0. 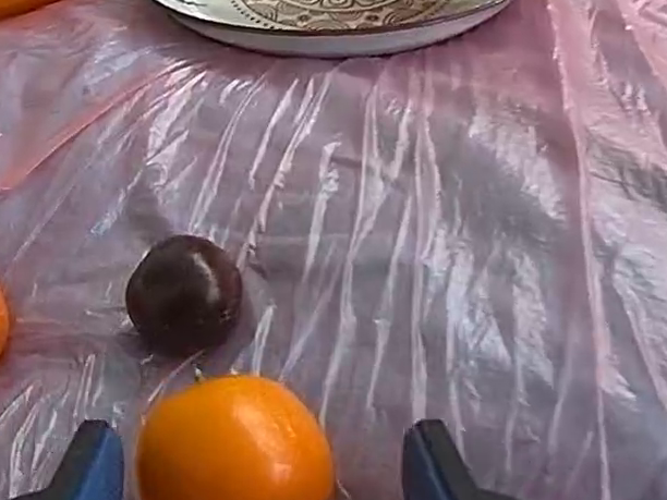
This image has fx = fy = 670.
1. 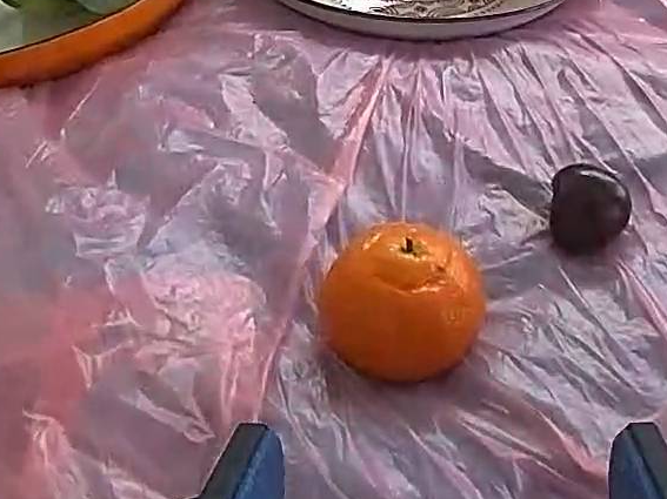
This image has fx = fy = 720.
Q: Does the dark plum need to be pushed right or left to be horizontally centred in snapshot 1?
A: left
